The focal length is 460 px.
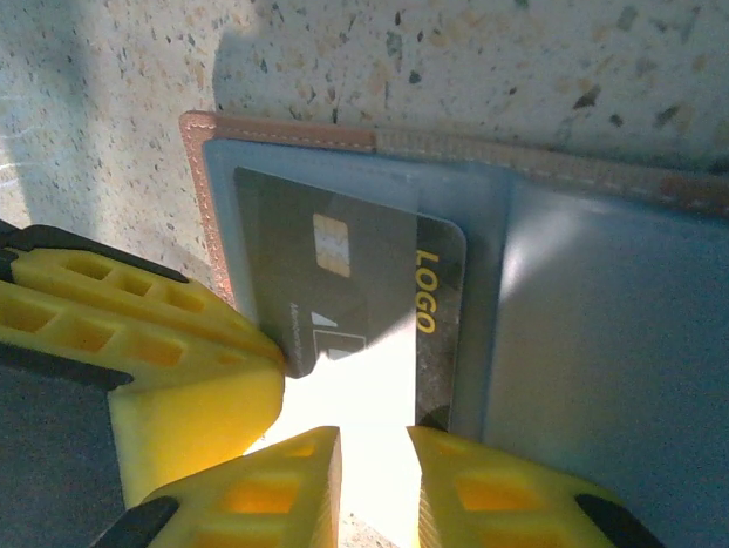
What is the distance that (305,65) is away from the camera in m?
0.085

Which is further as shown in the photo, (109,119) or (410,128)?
(109,119)

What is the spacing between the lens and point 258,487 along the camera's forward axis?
0.231 feet

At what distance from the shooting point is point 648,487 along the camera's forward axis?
0.064 metres

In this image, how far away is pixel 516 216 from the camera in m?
0.064

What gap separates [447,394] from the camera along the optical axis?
83 mm

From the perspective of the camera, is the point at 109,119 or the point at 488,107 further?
the point at 109,119

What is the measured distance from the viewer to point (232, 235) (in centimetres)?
11.1

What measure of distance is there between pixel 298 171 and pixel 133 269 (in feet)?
0.190

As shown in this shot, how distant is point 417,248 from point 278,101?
45mm

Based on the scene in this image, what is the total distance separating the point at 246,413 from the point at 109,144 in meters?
0.116

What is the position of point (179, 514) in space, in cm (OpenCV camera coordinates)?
(-2.4, 3.1, 5.9)

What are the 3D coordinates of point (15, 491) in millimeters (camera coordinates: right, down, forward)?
(-58, 36, 75)

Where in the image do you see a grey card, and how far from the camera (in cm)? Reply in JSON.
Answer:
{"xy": [342, 286], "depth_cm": 8.9}

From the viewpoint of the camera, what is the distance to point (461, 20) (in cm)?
6.3

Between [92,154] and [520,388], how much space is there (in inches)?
6.90

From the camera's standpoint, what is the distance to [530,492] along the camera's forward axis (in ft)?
0.214

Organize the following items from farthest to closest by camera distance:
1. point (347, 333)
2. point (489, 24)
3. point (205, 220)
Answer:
point (205, 220)
point (347, 333)
point (489, 24)
